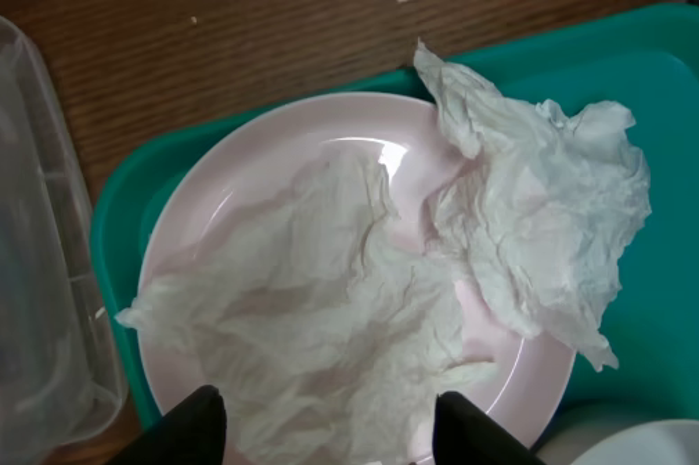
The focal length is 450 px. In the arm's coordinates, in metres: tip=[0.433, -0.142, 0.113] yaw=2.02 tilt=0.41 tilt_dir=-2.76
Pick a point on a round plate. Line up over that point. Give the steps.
Round plate: at (234, 181)
Going straight down, the gripper lands at: (321, 312)
Gap right in the image ≈ -0.037 m
Gap up in the image ≈ 0.057 m
Image right, in the arm's axes = (cos(yaw), sin(yaw)) = (cos(2.02), sin(2.02)) = (-0.434, 0.901)
Image up, in the arm's axes = (-sin(yaw), cos(yaw)) = (-0.901, -0.434)
Move = gap right × image right + gap up × image up = -0.037 × (-0.434, 0.901) + 0.057 × (-0.901, -0.434) = (-0.035, -0.058) m
New position = tip + move = (0.433, -0.142) + (-0.035, -0.058) = (0.398, -0.200) m
Length of the move = √((-0.035)² + (-0.058)²) = 0.068 m
Lined up to begin with (within 0.02 m)? 0.068 ≥ 0.02, so no
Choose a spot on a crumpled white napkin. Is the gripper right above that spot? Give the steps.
Crumpled white napkin: at (343, 325)
Going straight down, the gripper lands at: (321, 312)
Gap right in the image ≈ 0.010 m
Gap up in the image ≈ -0.006 m
Image right, in the arm's axes = (cos(yaw), sin(yaw)) = (cos(2.02), sin(2.02)) = (-0.434, 0.901)
Image up, in the arm's axes = (-sin(yaw), cos(yaw)) = (-0.901, -0.434)
Move = gap right × image right + gap up × image up = 0.010 × (-0.434, 0.901) + (-0.006) × (-0.901, -0.434) = (0.001, 0.012) m
New position = tip + move = (0.433, -0.142) + (0.001, 0.012) = (0.434, -0.130) m
Length of the move = √(0.001² + 0.012²) = 0.012 m
Lined up (within 0.02 m)? 0.012 < 0.02, so yes
